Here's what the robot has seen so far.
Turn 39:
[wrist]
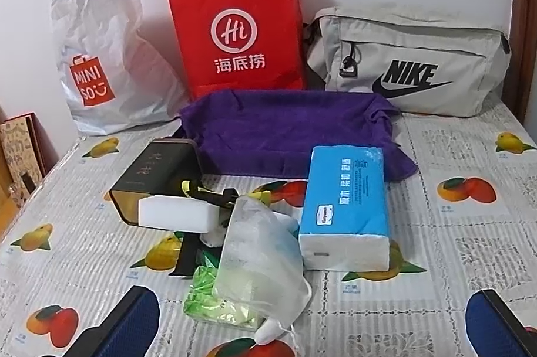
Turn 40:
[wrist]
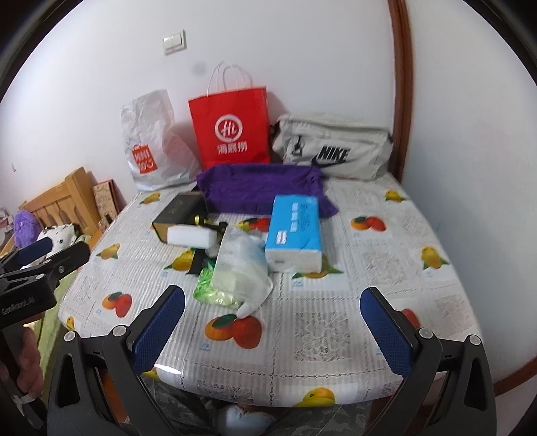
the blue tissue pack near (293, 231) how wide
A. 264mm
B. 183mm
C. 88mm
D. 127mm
C
